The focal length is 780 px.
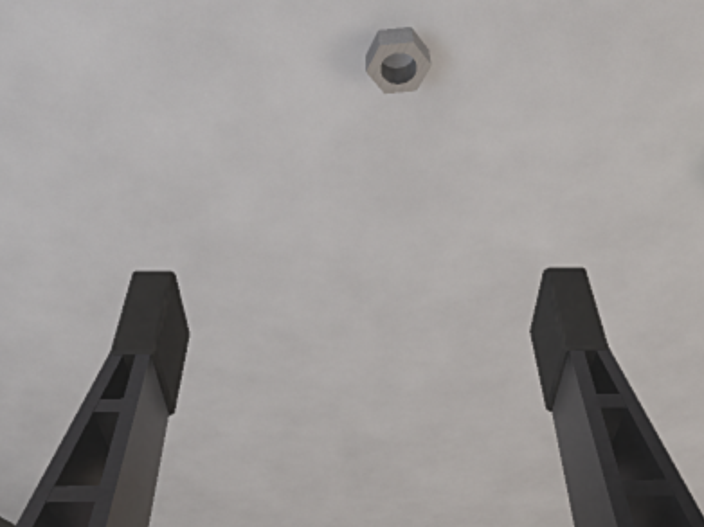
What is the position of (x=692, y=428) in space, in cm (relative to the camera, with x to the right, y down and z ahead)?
(25.7, 12.4, 59.6)

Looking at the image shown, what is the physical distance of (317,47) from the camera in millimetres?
354

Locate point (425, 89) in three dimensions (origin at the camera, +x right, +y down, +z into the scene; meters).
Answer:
(0.035, -0.084, 0.371)

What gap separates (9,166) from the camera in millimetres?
402

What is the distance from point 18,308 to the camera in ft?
1.582

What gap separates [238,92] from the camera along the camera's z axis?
1.218 feet

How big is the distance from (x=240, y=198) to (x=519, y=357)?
22.4 cm

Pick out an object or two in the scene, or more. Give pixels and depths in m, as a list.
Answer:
- nut [404, 74]: 0.357 m

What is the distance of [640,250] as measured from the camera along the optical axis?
454mm

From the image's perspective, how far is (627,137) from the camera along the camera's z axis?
39.4 centimetres

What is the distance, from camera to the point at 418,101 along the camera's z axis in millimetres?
376

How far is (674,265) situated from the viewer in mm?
464
